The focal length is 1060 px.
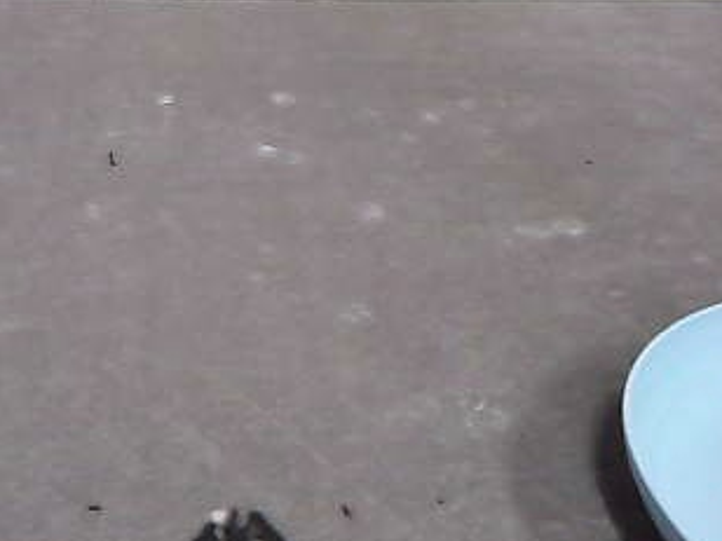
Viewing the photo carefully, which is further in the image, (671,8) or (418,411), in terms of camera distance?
(671,8)

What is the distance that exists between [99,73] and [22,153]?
0.117m

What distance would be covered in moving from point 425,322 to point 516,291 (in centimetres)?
4.7

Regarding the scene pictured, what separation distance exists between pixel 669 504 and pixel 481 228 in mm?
204

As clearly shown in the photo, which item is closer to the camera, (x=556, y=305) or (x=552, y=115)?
(x=556, y=305)

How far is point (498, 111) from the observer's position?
0.602 m

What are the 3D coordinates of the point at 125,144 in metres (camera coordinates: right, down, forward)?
(-0.117, -0.063, 0.523)

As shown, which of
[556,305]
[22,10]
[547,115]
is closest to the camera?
[556,305]

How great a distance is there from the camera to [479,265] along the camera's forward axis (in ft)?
1.467

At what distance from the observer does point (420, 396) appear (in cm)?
36.2

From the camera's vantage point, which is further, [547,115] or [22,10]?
[22,10]

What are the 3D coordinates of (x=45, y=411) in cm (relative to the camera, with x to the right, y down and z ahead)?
(-10.1, 4.5, 33.1)

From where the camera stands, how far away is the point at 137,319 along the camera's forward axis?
38.4 centimetres

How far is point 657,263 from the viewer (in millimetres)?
464

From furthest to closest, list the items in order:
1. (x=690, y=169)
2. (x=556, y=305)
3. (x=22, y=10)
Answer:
(x=22, y=10) → (x=690, y=169) → (x=556, y=305)

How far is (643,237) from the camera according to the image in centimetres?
48.3

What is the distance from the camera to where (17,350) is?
35.9 centimetres

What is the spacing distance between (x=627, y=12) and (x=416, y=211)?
14.78 inches

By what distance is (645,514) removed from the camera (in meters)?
0.324

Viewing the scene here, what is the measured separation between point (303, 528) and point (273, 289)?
13.3 cm

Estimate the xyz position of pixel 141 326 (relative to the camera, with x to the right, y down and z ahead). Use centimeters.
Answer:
(-7.9, 2.0, 37.9)

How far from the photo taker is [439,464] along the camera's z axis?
332 mm

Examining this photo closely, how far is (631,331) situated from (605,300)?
2.2 cm
